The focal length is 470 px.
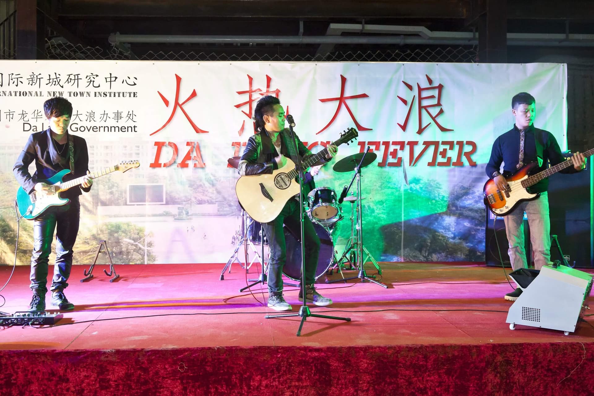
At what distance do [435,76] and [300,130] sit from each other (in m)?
2.26

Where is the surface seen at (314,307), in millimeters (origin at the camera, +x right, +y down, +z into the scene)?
(158, 1007, 4348)

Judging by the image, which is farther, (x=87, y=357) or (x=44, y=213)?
(x=44, y=213)

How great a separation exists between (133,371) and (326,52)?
24.7ft

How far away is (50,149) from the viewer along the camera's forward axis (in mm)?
4309

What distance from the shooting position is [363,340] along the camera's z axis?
10.6 ft

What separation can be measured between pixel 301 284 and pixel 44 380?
7.52ft

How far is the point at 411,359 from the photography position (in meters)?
3.06

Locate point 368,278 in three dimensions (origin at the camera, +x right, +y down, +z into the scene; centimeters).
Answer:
(87, 97, 571)

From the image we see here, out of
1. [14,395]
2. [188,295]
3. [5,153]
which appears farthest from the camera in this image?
[5,153]

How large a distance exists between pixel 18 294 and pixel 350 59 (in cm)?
727

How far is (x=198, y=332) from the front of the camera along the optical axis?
3.46 meters

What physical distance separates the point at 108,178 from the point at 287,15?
387 cm

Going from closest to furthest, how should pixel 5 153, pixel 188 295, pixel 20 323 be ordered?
pixel 20 323, pixel 188 295, pixel 5 153

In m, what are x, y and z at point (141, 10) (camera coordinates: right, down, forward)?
(-2.53, -3.05, 7.70)

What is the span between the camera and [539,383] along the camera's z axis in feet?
10.1

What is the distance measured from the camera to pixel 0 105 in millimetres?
6949

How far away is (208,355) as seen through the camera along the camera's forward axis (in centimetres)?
298

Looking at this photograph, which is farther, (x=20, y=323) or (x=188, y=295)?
(x=188, y=295)

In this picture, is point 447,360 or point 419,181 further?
point 419,181

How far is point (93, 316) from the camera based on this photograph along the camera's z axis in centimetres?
401

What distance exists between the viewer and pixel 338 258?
702 centimetres

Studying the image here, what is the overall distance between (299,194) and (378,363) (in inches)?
67.6
